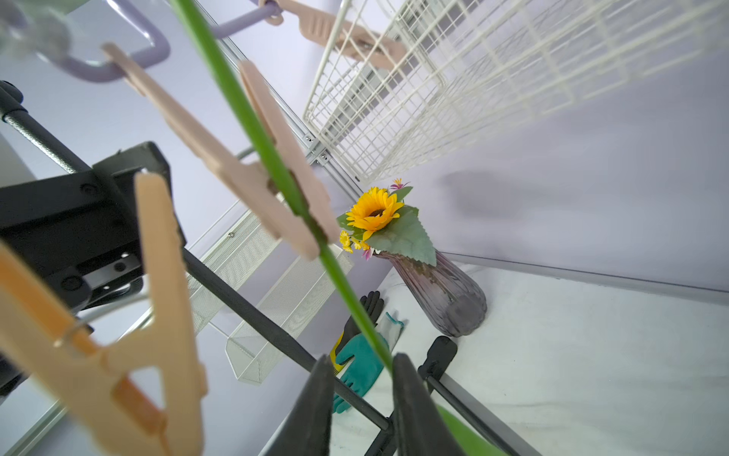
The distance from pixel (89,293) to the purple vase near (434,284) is 38.1 cm.
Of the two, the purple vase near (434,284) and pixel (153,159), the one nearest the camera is pixel (153,159).
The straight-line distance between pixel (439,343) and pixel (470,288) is 9.9 cm.
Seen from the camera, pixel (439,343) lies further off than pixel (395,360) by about 33.6 cm.
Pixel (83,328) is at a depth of 8.8 cm.
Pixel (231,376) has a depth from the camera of 64.2 cm.
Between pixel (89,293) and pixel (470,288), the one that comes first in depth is pixel (89,293).
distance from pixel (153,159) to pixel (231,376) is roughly 68.6 cm
